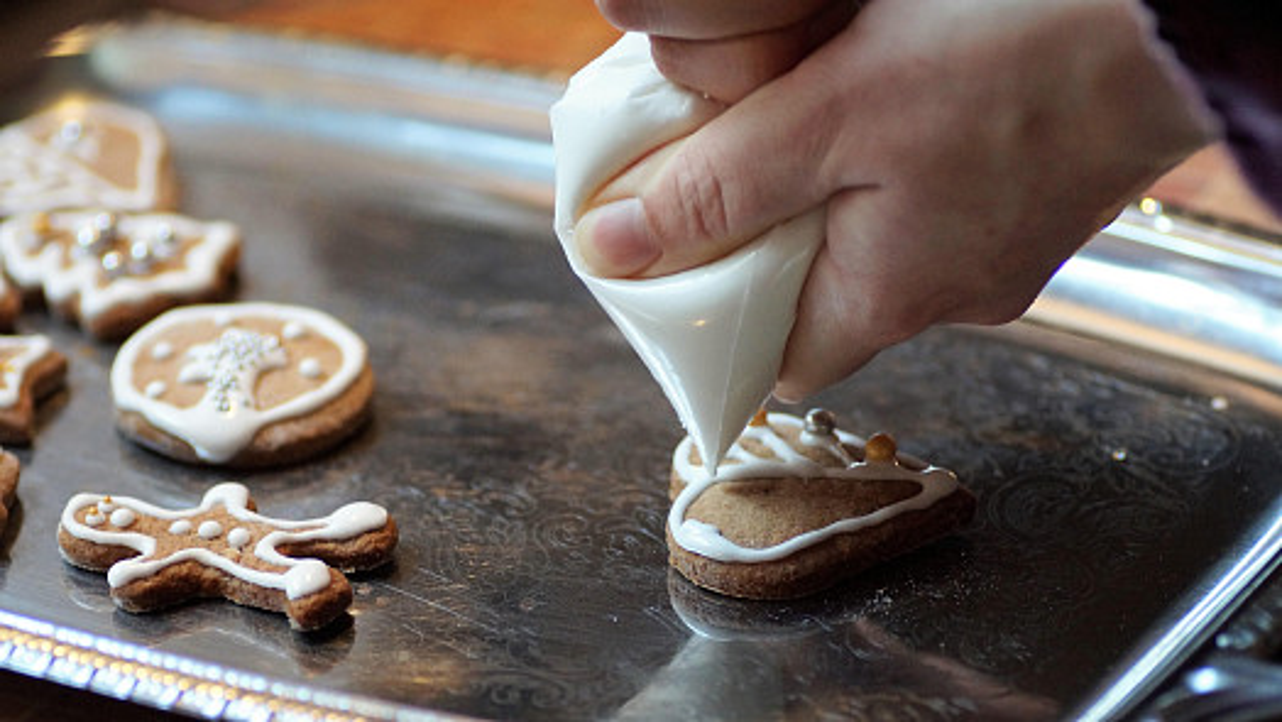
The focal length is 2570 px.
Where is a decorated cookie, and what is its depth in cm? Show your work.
Position in the image: (226, 551)
Opposite edges: (59, 542), (385, 561)
Apparent span = sqrt((385 - 59)^2 + (561 - 542)^2) = 327 px
Real span ≈ 6.7 cm
Depth = focal length * real span / apparent span = 2570 * 6.7 / 327 = 52.7 cm
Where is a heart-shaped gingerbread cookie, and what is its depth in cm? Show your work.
Position in the image: (803, 507)
Opposite edges: (669, 522), (967, 490)
Apparent span = sqrt((967 - 669)^2 + (522 - 490)^2) = 300 px
Real span ≈ 6.2 cm
Depth = focal length * real span / apparent span = 2570 * 6.2 / 300 = 53.1 cm
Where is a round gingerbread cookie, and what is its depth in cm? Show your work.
Position in the image: (240, 385)
Opposite edges: (111, 385), (373, 380)
Apparent span = sqrt((373 - 111)^2 + (385 - 380)^2) = 262 px
Real span ≈ 6.0 cm
Depth = focal length * real span / apparent span = 2570 * 6.0 / 262 = 58.9 cm
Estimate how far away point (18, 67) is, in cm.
76.4
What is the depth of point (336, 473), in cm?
57.3
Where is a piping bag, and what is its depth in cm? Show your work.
Position in the image: (703, 302)
Opposite edges: (595, 62), (747, 424)
Apparent span = sqrt((747 - 595)^2 + (424 - 62)^2) = 393 px
Real span ≈ 7.6 cm
Depth = focal length * real span / apparent span = 2570 * 7.6 / 393 = 49.7 cm
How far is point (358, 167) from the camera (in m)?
0.713
